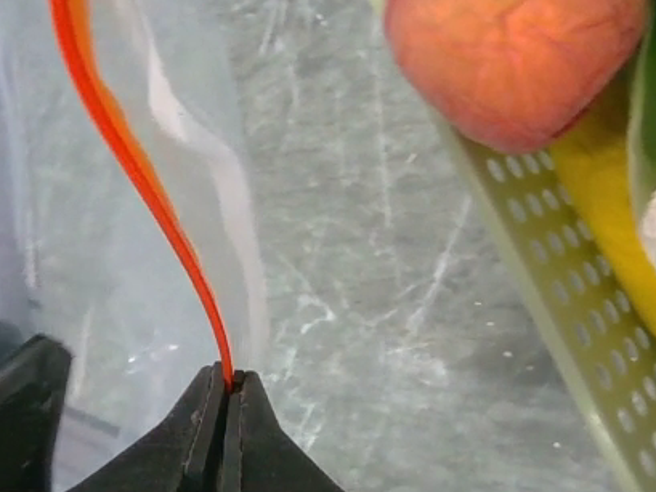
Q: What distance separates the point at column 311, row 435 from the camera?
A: 39 cm
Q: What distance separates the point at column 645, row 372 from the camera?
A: 25 cm
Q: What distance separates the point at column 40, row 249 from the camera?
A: 50 cm
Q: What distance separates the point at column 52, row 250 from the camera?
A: 49 cm
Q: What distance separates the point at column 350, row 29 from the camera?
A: 34 cm
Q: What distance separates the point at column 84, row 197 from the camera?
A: 46 cm
